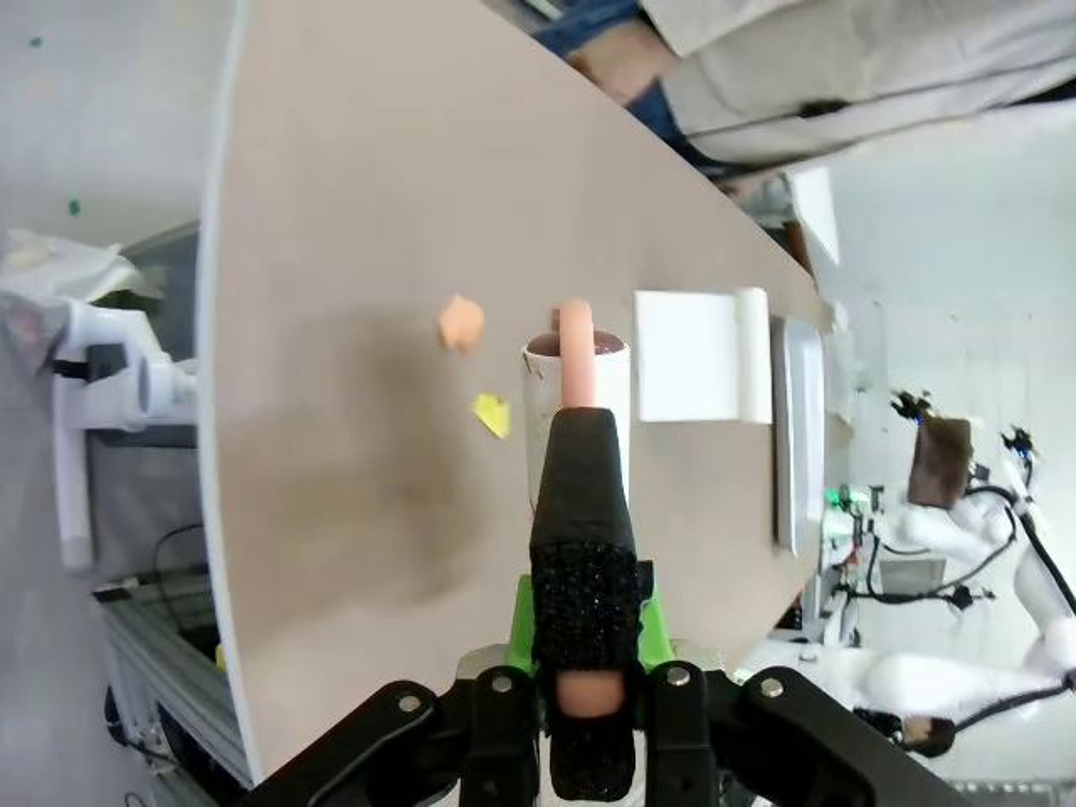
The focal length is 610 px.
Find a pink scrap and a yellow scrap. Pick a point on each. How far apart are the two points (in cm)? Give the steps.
Pink scrap: at (459, 325), depth ≈ 31.3 cm
Yellow scrap: at (491, 414), depth ≈ 33.2 cm
Difference in the image plane ≈ 4.9 cm
Depth difference = 33.2 − 31.3 = 1.9 cm
Straight-line distance = √(difference in the image plane² + depth difference²) = √(4.9² + 1.9²) = 5.3 cm
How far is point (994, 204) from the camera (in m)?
2.895
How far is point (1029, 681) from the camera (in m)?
0.734
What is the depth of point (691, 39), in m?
0.561
